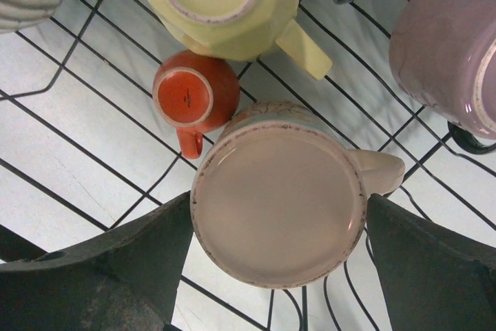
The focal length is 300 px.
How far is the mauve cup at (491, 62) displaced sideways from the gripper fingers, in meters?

Estimate: 0.104 m to the right.

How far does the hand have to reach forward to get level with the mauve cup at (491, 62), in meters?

About 0.049 m, forward only.

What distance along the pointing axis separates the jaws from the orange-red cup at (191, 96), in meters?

Approximately 0.078 m.

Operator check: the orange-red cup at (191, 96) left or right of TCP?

Hmm, left.

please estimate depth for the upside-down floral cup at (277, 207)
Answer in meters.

About 0.122 m.

